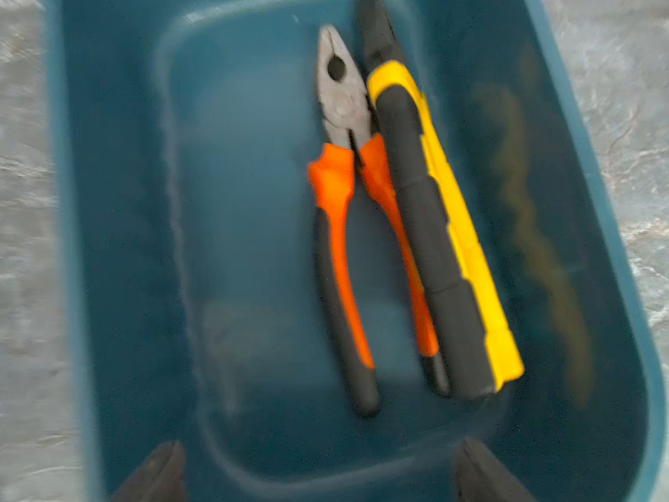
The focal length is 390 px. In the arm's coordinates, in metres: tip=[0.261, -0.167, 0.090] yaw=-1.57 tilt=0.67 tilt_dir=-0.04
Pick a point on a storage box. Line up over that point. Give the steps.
Storage box: pixel (109, 198)
Where the gripper would land: (305, 403)
Error right in the image ~ -0.072 m
Error up in the image ~ 0.073 m
Image right, in the arm's axes = (cos(yaw), sin(yaw)) = (cos(-1.57), sin(-1.57)) = (0.001, -1.000)
Image up, in the arm's axes = (-sin(yaw), cos(yaw)) = (1.000, 0.001)
Move = error right * image right + error up * image up = -0.072 * (0.001, -1.000) + 0.073 * (1.000, 0.001) = (0.073, 0.072) m
Target = tip + move = (0.261, -0.167) + (0.073, 0.072) = (0.334, -0.095) m
Distance to move = sqrt(0.073**2 + 0.072**2) = 0.103 m
Already lined up (within 0.02 m)? 0.103 >= 0.02, so no
